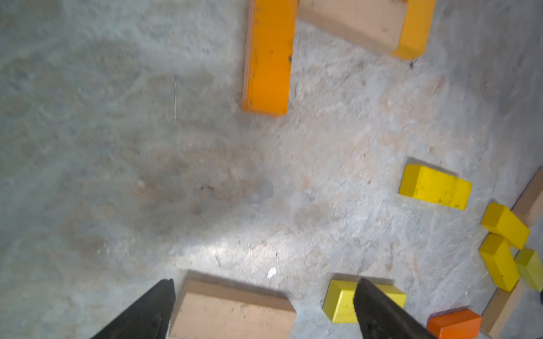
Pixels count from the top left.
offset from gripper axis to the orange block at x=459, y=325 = 25 cm to the right, 18 cm down
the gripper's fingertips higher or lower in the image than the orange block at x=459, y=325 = higher
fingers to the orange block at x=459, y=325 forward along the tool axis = 7 cm
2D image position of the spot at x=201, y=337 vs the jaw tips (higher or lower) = lower
